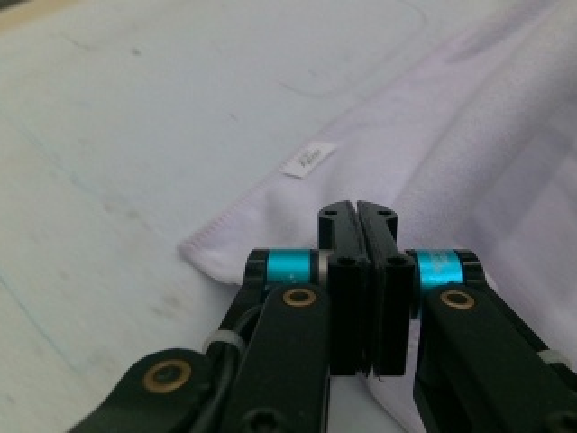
what's the gap in depth from the point at (184, 255) to the point at (53, 127)
Answer: 52mm.
what's the gap in depth from the point at (282, 331) to the point at (285, 271)
Answer: 25mm.
what's the gap in depth from the point at (386, 385) to the point at (332, 114)
Answer: 88mm.
depth from camera for the point at (219, 121)
Answer: I'd say 239mm.
